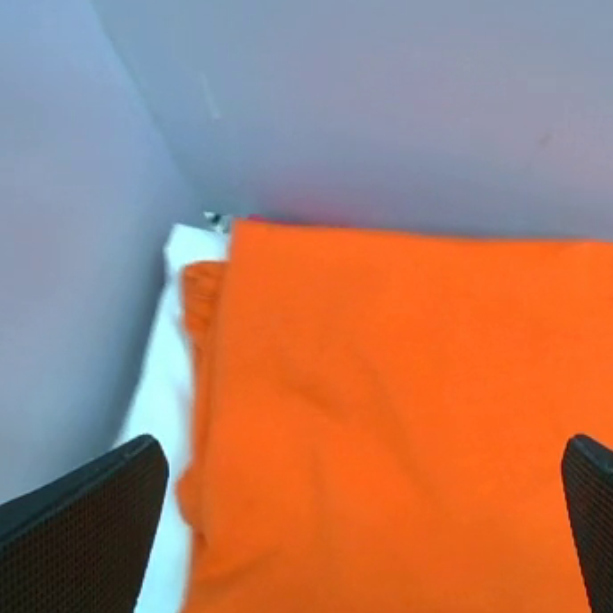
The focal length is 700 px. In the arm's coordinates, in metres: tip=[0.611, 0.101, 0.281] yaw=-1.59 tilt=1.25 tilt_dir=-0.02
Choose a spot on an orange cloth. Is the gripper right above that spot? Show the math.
Orange cloth: pixel (398, 384)
Going straight down, the gripper lands at: (381, 553)
Gap right in the picture ≈ 0.009 m
Gap up in the picture ≈ 0.083 m
Picture right, in the arm's axes = (cos(yaw), sin(yaw)) = (cos(-1.59), sin(-1.59)) = (-0.019, -1.000)
Picture up, in the arm's axes = (-sin(yaw), cos(yaw)) = (1.000, -0.019)
Move = gap right · picture right + gap up · picture up = 0.009 · (-0.019, -1.000) + 0.083 · (1.000, -0.019) = (0.083, -0.011) m
Target = tip + move = (0.611, 0.101) + (0.083, -0.011) = (0.694, 0.090) m
Length of the move = √(0.083² + (-0.011)²) = 0.084 m
Lined up (within 0.02 m)? 0.084 ≥ 0.02, so no
